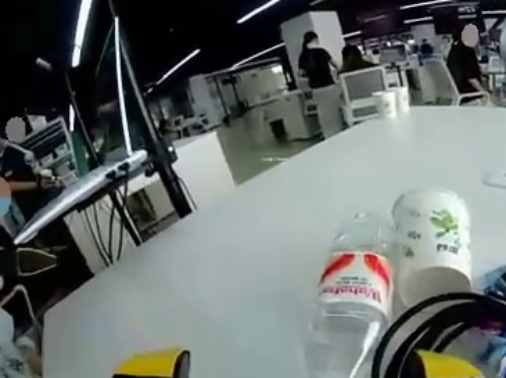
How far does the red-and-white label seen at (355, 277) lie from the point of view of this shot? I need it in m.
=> roughly 0.178 m
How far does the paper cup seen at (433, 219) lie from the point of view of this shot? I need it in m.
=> roughly 0.196 m
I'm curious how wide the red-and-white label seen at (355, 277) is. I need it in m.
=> roughly 0.045 m
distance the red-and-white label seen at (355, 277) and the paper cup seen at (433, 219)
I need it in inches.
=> roughly 3.0 in
